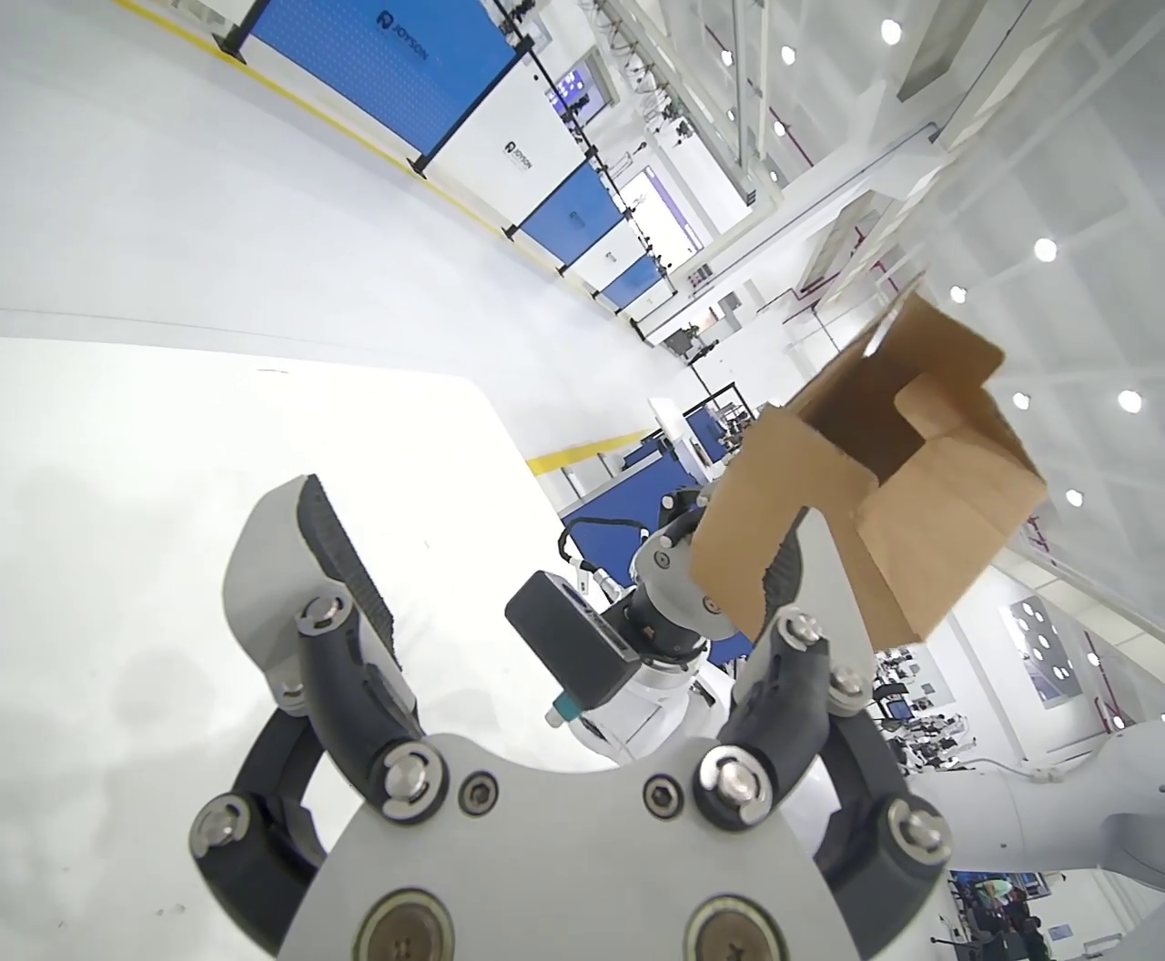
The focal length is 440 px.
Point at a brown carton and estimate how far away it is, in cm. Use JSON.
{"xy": [896, 441], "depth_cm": 16.4}
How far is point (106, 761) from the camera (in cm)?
20.0
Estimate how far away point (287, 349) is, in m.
1.368
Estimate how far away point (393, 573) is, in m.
0.410
